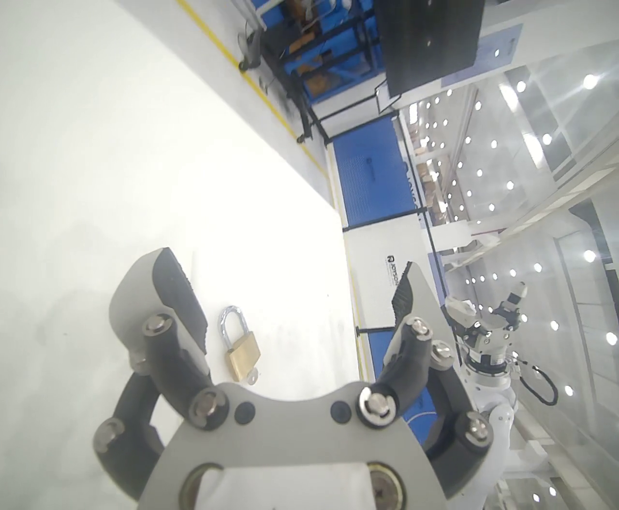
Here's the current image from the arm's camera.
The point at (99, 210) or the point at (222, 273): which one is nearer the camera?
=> The point at (99, 210)
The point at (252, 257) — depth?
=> 324 mm
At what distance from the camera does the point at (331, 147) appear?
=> 3498 mm
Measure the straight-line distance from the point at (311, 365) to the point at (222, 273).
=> 270 mm
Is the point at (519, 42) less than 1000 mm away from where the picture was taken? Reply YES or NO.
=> NO
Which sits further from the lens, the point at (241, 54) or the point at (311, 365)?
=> The point at (241, 54)
